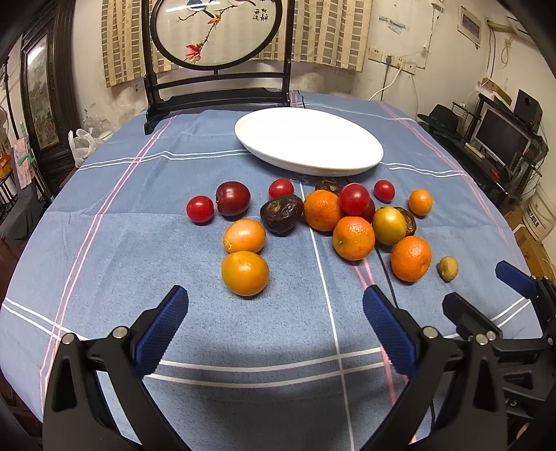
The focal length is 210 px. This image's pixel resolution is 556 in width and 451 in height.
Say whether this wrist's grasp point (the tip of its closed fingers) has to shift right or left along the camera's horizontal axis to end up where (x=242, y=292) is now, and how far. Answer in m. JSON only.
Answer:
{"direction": "left", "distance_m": 0.025}

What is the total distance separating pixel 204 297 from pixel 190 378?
73 millimetres

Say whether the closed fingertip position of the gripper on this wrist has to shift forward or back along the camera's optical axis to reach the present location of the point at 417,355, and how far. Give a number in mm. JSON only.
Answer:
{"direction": "back", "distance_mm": 77}

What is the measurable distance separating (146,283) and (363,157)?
1.201ft

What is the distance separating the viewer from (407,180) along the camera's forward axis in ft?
1.026

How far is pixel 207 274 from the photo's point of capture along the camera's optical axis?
0.618 feet

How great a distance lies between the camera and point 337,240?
0.645 feet

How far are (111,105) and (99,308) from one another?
1.468m

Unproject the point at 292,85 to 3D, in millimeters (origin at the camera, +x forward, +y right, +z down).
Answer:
(1010, 95, -805)

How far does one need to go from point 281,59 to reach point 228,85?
0.333 metres

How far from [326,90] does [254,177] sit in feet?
3.541

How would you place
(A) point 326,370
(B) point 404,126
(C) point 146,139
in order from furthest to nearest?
(B) point 404,126 > (C) point 146,139 > (A) point 326,370

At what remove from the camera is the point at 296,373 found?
133 mm

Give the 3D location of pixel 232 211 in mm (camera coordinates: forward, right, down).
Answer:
(224, -46, -18)

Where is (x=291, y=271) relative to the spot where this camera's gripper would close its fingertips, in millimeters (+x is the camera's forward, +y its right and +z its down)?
(64, 15, 5)

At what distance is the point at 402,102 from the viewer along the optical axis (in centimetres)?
100.7

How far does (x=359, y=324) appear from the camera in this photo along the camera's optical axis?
0.520 feet

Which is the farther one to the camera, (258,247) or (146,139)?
(146,139)

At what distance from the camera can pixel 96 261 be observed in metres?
0.183

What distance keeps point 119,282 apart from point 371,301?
22.2 centimetres

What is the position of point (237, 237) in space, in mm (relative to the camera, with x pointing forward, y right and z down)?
(187, -33, 8)

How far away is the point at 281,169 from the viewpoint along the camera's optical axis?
30.3 cm

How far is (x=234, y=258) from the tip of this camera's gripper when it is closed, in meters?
0.048

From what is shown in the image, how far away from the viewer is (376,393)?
0.116 metres

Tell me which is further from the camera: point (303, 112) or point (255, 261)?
point (303, 112)

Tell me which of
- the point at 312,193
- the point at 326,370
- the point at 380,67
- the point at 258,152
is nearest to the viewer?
the point at 326,370

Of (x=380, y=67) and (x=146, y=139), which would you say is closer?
(x=146, y=139)
